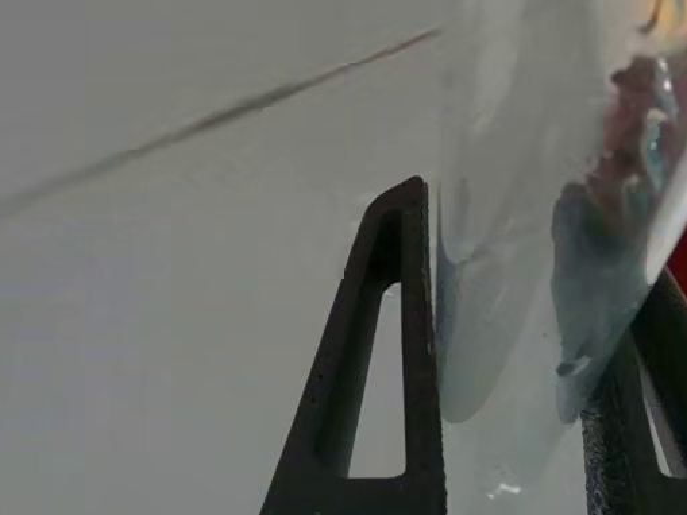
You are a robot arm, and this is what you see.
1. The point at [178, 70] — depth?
Roughly 382 mm.
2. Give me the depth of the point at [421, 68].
Roughly 411 mm.
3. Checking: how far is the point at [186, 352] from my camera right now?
Roughly 419 mm.
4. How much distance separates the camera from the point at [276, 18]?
Roughly 387 mm.
